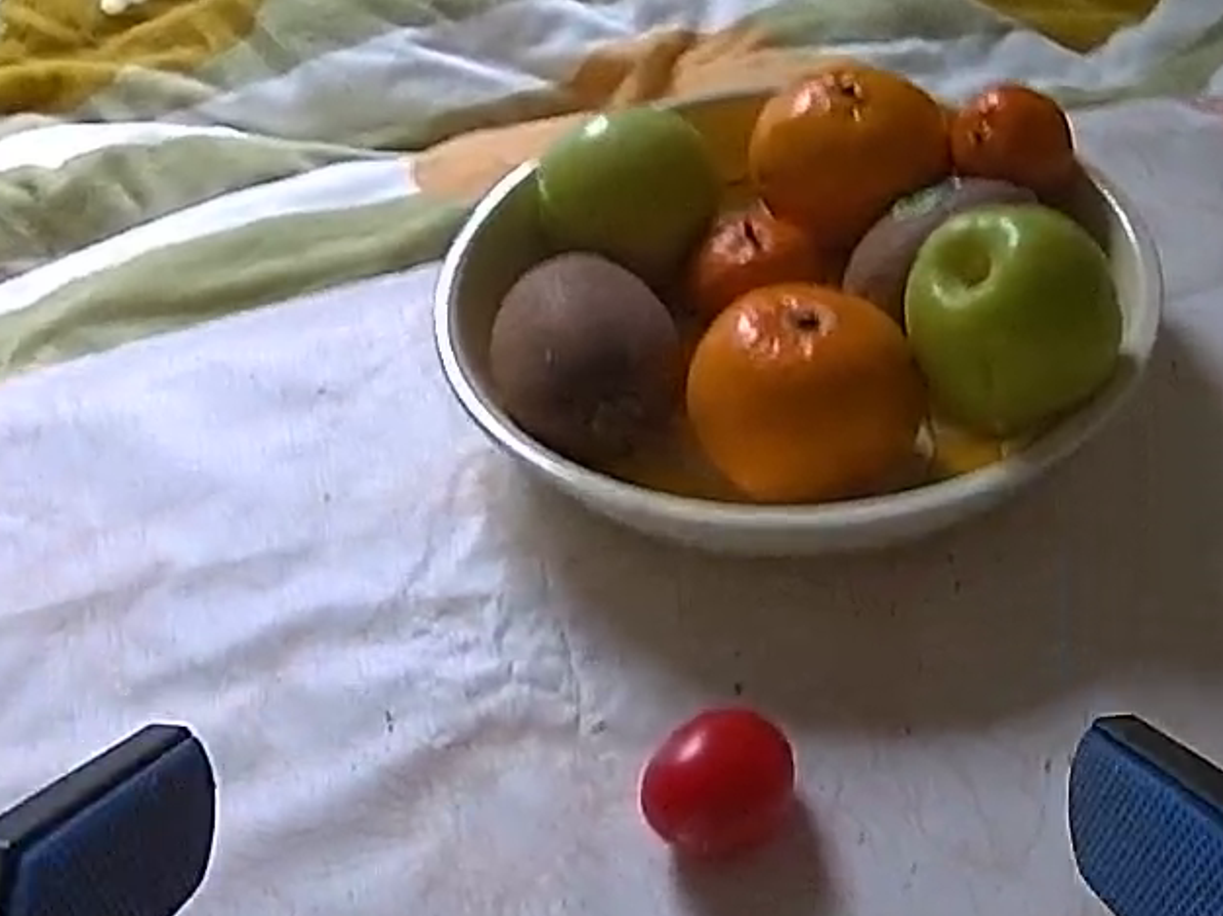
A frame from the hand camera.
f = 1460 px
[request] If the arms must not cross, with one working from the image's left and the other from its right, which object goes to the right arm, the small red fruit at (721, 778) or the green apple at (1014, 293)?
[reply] the green apple
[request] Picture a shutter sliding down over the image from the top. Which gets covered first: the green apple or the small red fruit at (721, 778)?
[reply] the green apple
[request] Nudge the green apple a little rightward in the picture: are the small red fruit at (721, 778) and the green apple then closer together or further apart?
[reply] further apart
